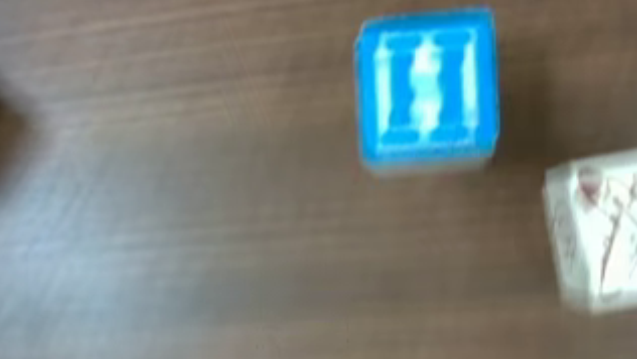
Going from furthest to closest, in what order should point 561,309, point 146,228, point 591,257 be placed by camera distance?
point 146,228 → point 561,309 → point 591,257

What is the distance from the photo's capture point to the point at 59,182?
19.4cm

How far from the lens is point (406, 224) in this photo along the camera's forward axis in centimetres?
17.6

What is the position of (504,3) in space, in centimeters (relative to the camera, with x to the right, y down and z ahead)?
(5.1, -4.7, 17.8)

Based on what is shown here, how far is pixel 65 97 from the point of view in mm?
196

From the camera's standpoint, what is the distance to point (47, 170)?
195mm

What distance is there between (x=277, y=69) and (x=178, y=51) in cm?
3.0

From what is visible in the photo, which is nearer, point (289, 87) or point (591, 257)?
point (591, 257)

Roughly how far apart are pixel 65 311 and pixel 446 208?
0.113m

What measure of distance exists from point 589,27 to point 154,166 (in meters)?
0.126

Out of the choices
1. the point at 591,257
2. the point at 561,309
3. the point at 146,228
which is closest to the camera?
the point at 591,257

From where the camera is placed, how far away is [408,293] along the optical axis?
17.5 cm

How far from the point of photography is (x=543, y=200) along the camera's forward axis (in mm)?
172

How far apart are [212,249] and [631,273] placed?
108mm

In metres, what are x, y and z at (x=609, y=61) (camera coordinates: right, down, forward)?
(0.077, -0.031, 0.172)

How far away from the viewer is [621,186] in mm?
139

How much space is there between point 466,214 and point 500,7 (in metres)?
0.057

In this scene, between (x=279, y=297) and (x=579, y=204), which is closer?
(x=579, y=204)

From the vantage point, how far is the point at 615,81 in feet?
0.563

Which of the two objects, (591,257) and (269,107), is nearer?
(591,257)

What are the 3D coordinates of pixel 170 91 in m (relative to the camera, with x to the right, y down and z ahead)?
(-0.042, -0.025, 0.191)

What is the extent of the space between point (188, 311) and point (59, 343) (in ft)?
0.132

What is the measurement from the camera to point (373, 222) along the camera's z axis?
7.00 inches
